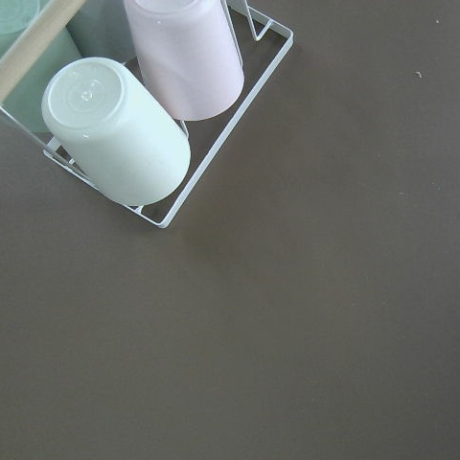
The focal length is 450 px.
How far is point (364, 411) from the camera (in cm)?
37.5
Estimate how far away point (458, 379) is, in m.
0.38
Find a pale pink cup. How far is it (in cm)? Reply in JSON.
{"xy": [184, 40], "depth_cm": 28.0}
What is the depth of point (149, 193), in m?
0.32
